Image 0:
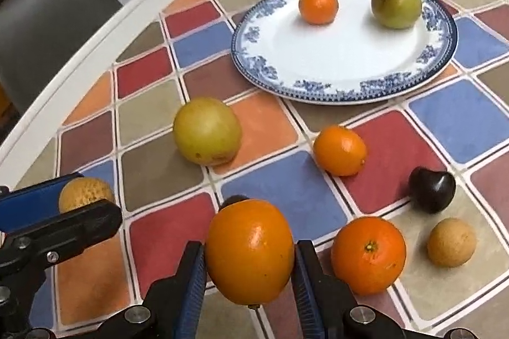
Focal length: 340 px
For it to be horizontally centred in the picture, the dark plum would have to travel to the left.
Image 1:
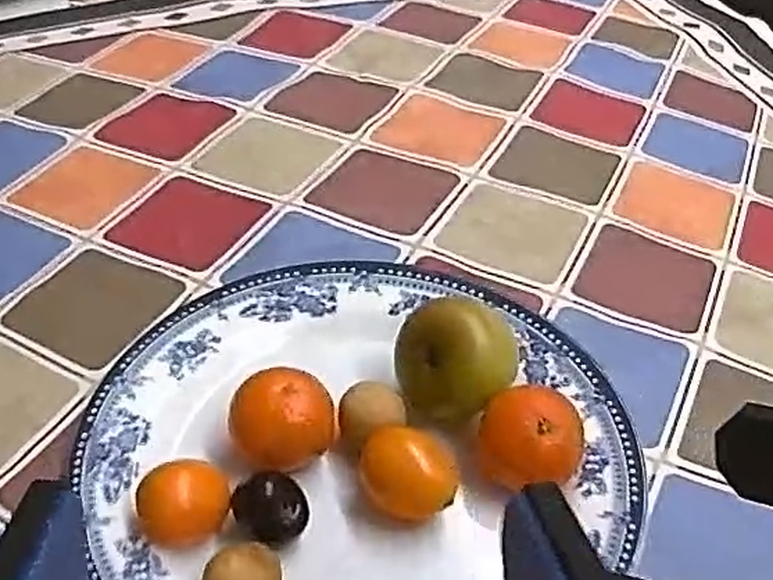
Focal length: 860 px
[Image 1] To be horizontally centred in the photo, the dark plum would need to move right.
